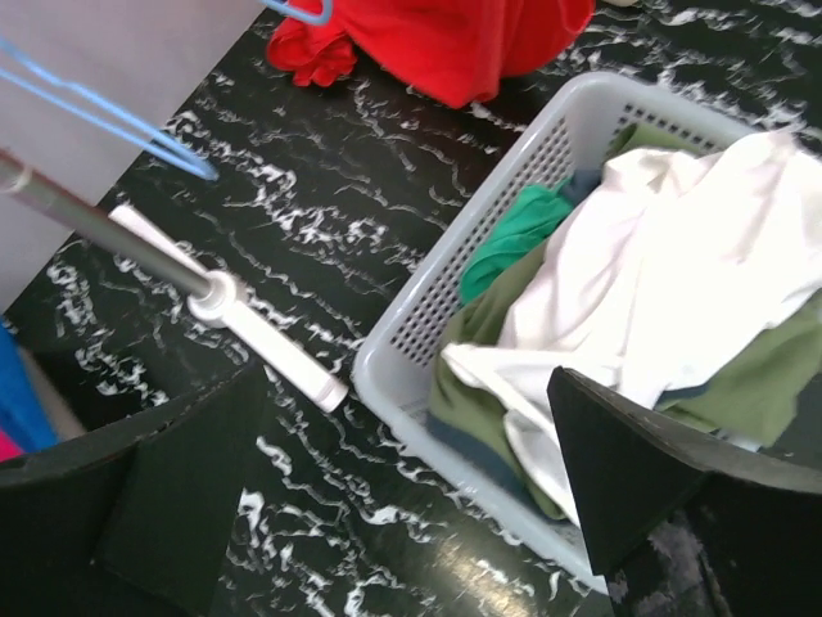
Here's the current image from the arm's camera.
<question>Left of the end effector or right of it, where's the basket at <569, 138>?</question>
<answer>Pretty sure it's right.</answer>
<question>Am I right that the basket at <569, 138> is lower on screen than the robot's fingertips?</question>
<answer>No.</answer>
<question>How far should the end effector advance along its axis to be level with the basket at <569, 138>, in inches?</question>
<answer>13 inches ahead.</answer>
